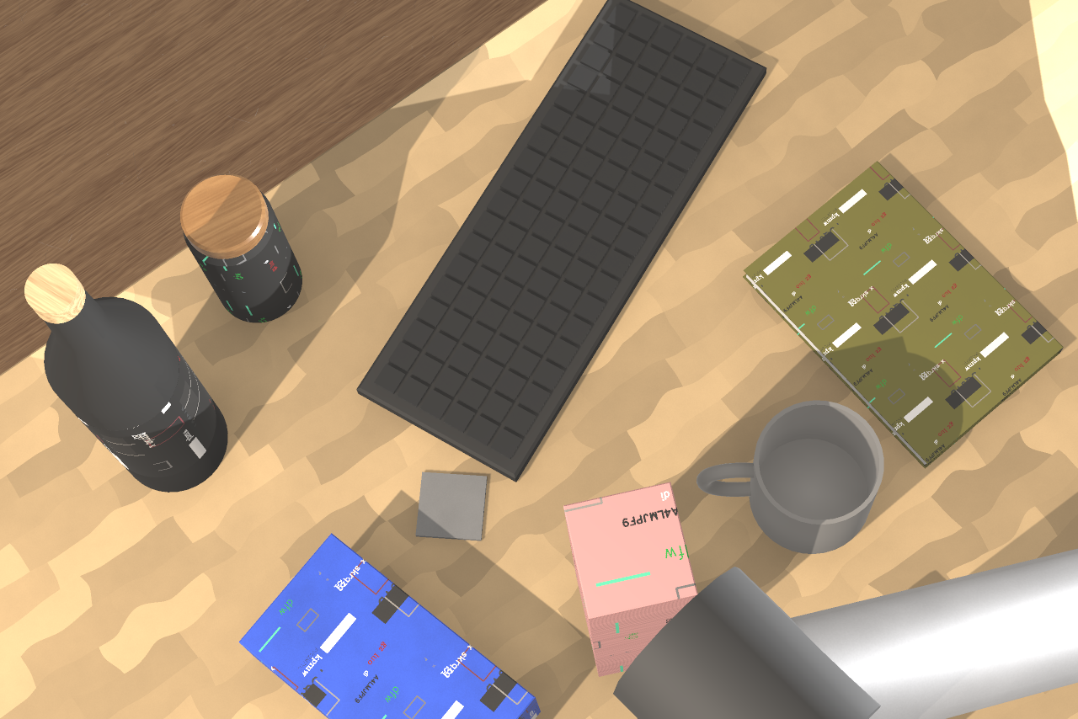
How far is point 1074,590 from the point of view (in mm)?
785

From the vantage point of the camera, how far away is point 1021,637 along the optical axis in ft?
2.525

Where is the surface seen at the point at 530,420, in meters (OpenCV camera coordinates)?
(-0.006, 0.042, 1.375)

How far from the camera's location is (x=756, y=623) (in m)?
0.731

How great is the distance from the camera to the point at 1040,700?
4.298ft

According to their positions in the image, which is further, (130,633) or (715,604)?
(130,633)

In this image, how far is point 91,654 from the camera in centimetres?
135.7

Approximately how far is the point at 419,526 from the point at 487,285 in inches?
6.98

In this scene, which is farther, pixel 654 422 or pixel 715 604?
pixel 654 422

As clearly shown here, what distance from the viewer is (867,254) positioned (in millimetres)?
1403

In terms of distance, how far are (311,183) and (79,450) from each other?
254 mm

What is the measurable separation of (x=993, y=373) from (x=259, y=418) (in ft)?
1.676

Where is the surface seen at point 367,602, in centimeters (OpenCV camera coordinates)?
(-11.1, 15.8, 129.4)

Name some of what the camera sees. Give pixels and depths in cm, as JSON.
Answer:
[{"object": "keyboard", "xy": [562, 236], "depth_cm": 141.7}, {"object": "mug", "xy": [808, 476], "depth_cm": 136.4}]

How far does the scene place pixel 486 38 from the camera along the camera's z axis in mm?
2276

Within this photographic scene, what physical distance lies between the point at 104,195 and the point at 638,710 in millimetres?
1617

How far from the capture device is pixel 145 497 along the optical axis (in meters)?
1.390

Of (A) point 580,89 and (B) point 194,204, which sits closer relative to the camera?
(B) point 194,204
